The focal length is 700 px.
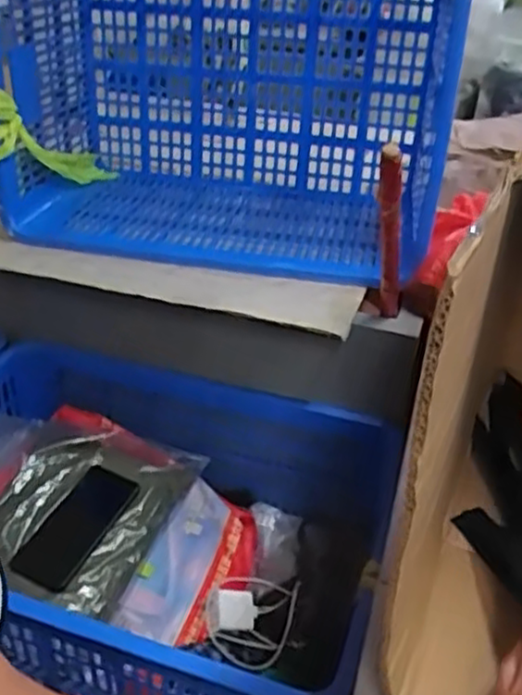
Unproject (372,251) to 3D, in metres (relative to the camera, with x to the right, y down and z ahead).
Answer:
(0.158, -0.137, 0.981)

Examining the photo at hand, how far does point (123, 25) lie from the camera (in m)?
1.100

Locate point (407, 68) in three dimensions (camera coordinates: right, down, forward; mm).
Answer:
(230, -437, 1066)

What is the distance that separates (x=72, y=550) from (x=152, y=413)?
0.482 metres

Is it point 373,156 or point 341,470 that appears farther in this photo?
point 373,156

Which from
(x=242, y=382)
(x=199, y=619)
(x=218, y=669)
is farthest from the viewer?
(x=242, y=382)

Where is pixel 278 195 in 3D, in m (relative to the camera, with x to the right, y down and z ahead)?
(0.030, -0.262, 1.189)

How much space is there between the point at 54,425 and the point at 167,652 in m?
0.470

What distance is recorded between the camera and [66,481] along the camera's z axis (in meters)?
0.934

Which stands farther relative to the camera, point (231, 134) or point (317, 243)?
point (231, 134)

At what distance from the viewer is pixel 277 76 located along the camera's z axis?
1097 millimetres

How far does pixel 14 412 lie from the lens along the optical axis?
3.355 ft

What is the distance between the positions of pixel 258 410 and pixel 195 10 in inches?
25.03

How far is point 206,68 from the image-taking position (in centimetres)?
112.6

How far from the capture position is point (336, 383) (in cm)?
92.0

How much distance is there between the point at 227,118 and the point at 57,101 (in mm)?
276

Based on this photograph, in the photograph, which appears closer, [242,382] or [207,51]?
[242,382]

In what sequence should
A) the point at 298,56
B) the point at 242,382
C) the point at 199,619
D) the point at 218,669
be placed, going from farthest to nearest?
the point at 298,56 → the point at 242,382 → the point at 199,619 → the point at 218,669

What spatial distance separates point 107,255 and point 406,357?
0.441 m

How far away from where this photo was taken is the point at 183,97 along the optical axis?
1.145m

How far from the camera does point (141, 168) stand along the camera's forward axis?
121.2 cm

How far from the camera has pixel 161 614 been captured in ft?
2.902

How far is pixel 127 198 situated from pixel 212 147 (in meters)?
0.173
